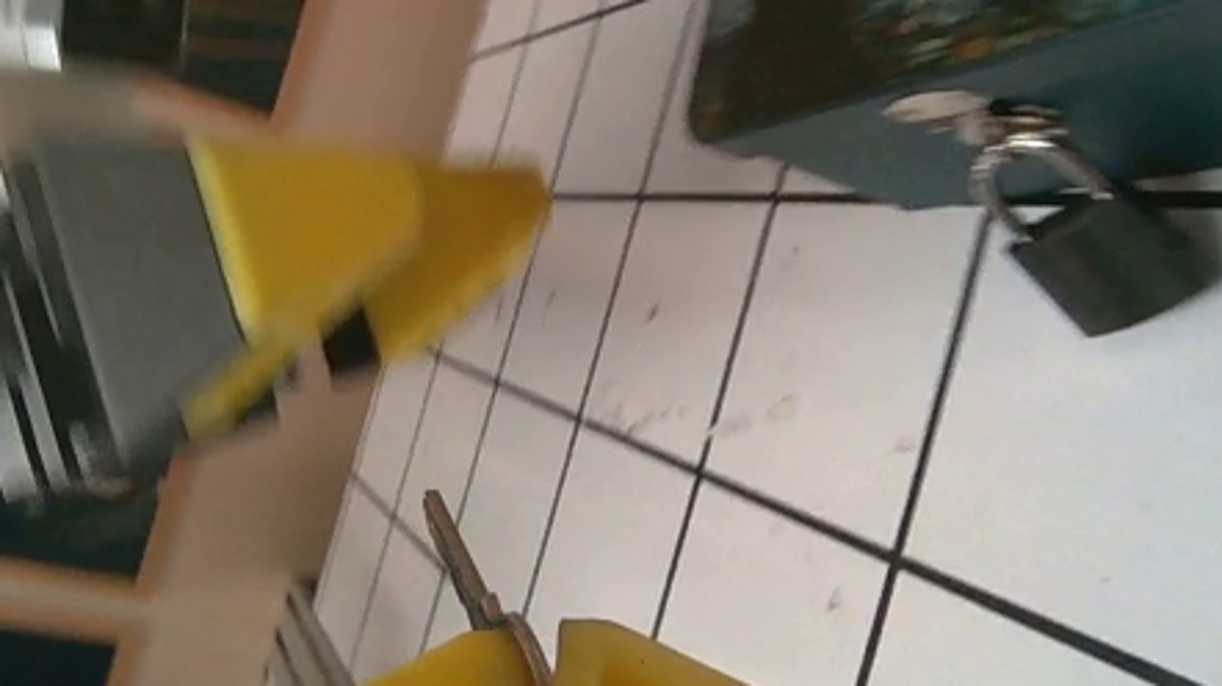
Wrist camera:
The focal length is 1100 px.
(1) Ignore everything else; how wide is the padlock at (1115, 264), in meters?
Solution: Best guess: 0.027 m.
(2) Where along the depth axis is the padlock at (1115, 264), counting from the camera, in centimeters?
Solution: Around 22.9 cm.
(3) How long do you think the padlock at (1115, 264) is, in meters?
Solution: I'd put the padlock at (1115, 264) at 0.050 m.
